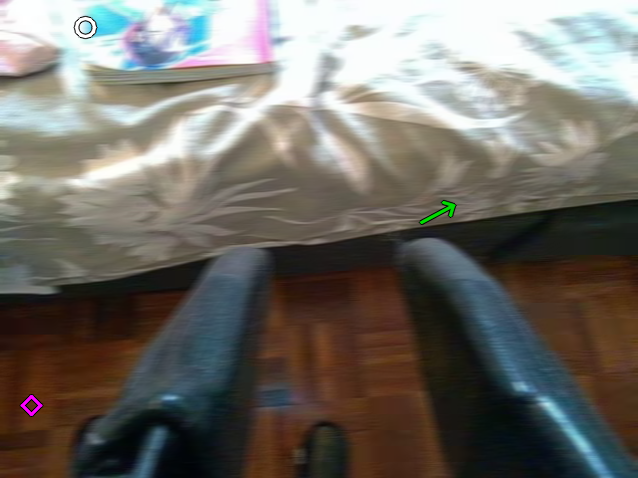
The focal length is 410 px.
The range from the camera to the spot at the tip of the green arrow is 451 mm.
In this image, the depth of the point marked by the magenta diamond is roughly 743 mm.
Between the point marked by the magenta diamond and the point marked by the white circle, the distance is 730 mm.
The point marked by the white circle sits 323 mm from the camera.
